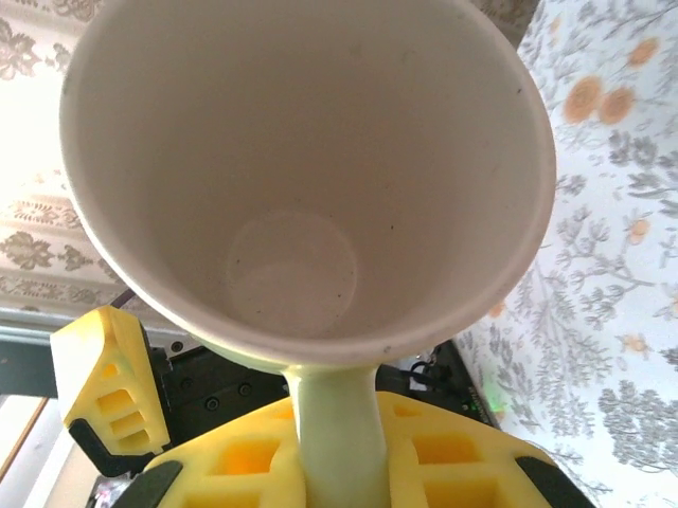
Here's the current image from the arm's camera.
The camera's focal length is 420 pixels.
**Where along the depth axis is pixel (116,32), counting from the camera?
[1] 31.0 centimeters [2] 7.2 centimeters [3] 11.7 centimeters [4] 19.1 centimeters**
[2]

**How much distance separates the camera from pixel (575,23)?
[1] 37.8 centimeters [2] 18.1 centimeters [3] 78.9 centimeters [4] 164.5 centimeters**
[1]

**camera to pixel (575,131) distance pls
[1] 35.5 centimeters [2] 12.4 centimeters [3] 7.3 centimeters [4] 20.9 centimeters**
[1]

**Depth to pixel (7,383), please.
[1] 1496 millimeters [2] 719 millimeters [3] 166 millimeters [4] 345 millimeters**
[2]

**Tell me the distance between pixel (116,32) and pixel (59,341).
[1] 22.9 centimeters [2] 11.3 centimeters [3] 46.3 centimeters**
[2]

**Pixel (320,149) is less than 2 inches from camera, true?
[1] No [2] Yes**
[1]

